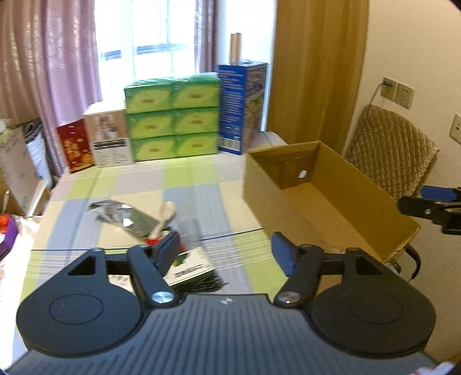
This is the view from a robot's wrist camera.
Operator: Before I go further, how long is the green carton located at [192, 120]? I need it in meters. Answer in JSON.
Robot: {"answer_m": 0.13}
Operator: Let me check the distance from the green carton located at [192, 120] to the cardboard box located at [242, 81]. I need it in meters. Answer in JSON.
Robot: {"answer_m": 0.18}
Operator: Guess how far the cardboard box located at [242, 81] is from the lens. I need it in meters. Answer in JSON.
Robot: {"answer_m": 0.55}
